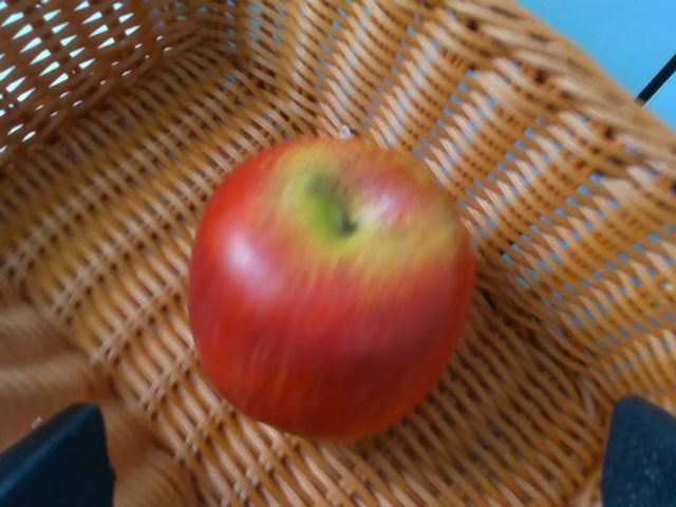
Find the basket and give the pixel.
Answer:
(127, 137)

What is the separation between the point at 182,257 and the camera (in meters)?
0.219

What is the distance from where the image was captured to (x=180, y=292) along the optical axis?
215mm

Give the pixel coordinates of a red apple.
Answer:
(333, 285)

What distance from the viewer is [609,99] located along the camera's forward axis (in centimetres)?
15.3

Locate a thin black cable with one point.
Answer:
[657, 79]
